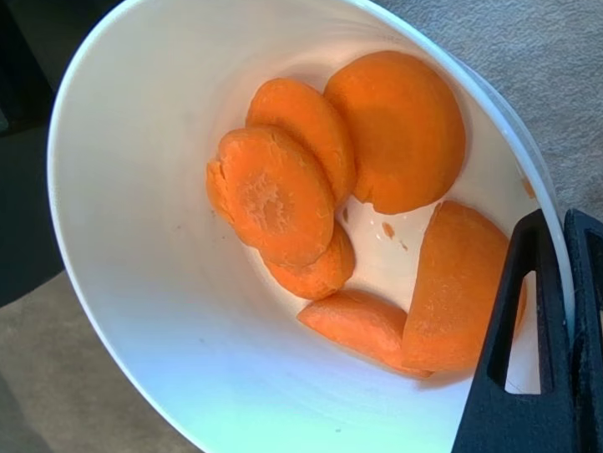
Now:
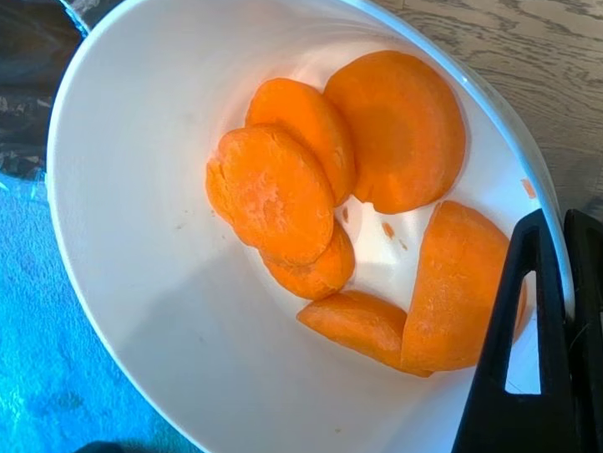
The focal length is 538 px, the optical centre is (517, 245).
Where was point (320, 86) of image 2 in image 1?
moved
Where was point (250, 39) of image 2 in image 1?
moved
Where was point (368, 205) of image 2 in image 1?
moved
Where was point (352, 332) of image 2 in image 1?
moved
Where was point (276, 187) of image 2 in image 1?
moved
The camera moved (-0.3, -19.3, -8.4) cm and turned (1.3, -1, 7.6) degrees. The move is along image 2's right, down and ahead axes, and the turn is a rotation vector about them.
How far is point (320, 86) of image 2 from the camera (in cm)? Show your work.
Match in image 1: it moved, so can't triangulate
Estimated depth ≈ 14.6 cm
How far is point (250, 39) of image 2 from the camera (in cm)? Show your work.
Match in image 1: it moved, so can't triangulate
Estimated depth ≈ 12.6 cm
